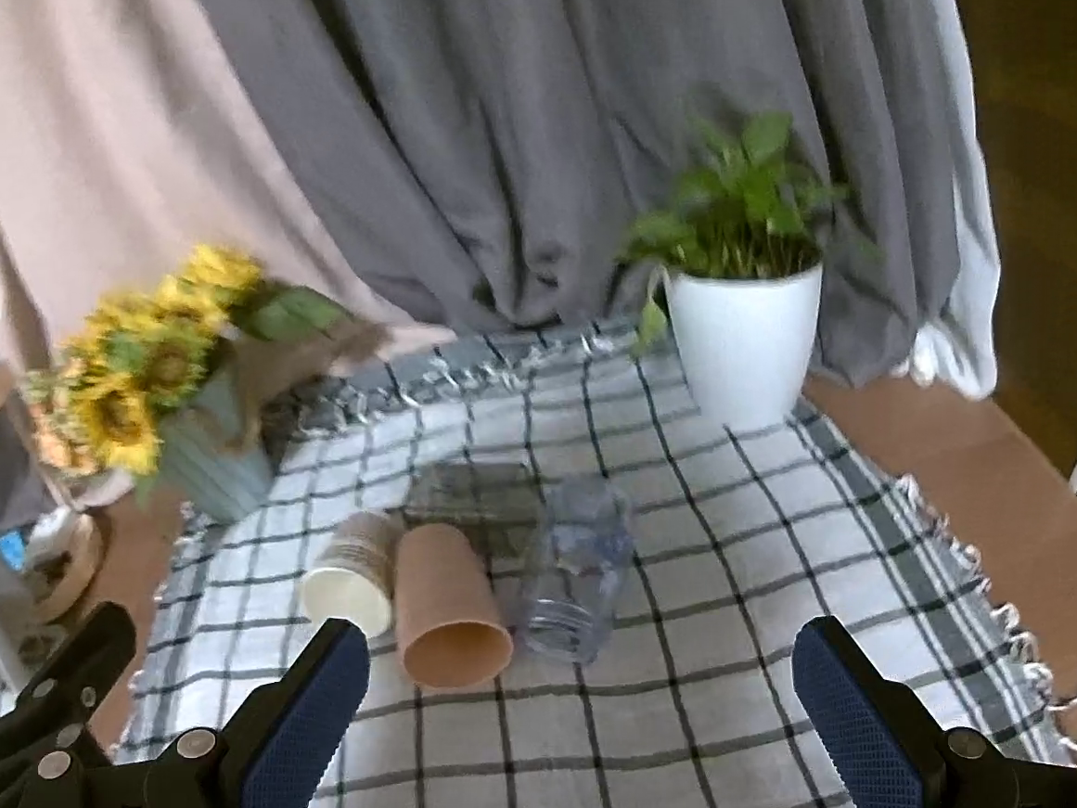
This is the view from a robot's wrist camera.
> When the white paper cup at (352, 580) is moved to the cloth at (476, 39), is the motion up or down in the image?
up
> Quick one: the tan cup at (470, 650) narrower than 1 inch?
no
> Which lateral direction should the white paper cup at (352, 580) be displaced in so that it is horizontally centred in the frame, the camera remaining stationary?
right
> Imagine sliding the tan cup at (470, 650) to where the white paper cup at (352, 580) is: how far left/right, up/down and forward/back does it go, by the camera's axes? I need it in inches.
left 3.4 inches / up 1.8 inches / forward 0.1 inches
